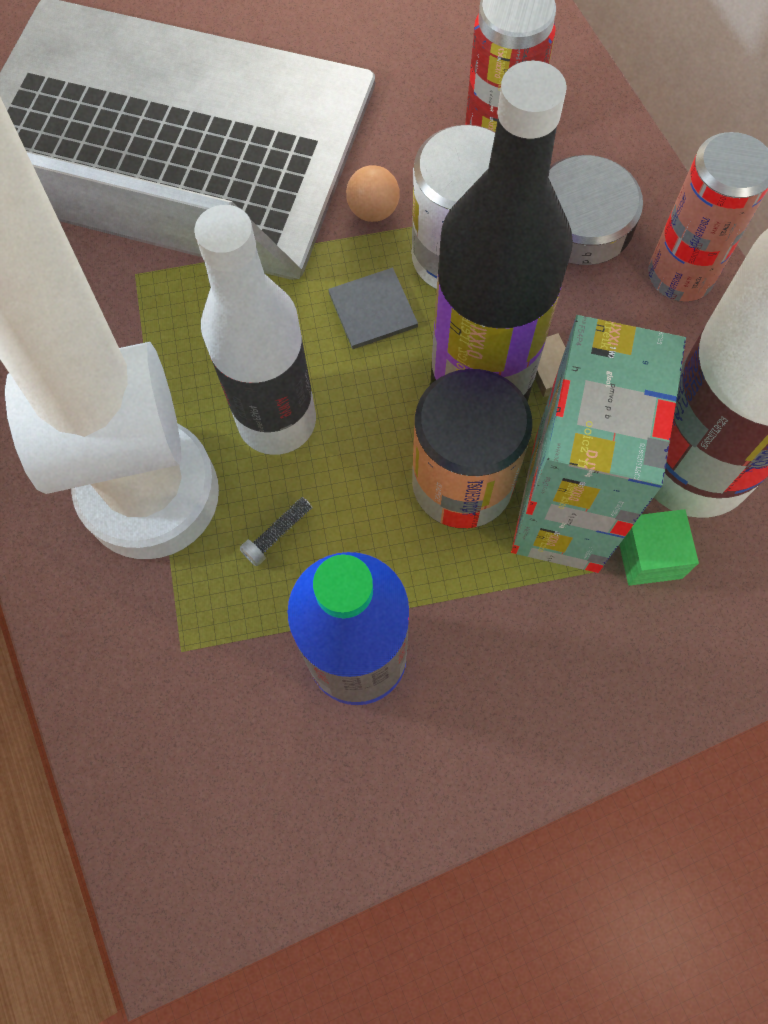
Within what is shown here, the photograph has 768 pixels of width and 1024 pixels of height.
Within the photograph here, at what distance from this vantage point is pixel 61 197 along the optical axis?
65.4 centimetres

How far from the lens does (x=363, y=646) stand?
503 mm

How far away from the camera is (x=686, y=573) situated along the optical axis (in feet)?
2.138

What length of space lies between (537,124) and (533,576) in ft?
1.063

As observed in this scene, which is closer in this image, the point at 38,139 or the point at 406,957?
the point at 38,139

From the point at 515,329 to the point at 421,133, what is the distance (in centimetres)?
31.9

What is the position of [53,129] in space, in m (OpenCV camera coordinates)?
(-0.277, -0.321, 0.789)

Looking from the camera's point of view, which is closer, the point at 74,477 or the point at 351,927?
the point at 74,477

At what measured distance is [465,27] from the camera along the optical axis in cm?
83.9

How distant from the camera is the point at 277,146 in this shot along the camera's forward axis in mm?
780

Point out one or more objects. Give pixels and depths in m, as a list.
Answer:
- can [597,206]: 0.730 m

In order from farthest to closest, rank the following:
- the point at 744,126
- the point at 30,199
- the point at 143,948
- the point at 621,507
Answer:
1. the point at 744,126
2. the point at 143,948
3. the point at 621,507
4. the point at 30,199

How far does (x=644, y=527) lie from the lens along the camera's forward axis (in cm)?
63.8

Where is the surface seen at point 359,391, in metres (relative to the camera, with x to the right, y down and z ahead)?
(-0.019, -0.092, 0.717)

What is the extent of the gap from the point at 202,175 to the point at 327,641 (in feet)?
1.488

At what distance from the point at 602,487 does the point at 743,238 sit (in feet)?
2.286

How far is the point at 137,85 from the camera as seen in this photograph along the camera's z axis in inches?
31.69

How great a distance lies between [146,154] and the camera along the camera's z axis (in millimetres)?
780
